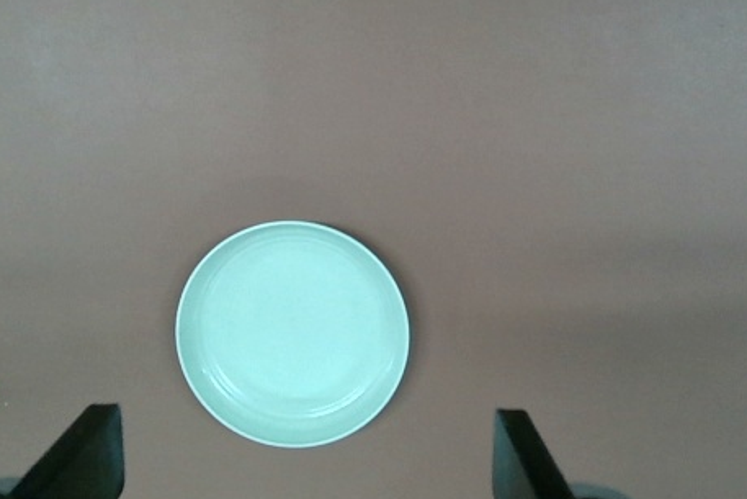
> Check whether the pale green plate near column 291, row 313 sits less than 0.2 m away from the jaw tips.
Nope.
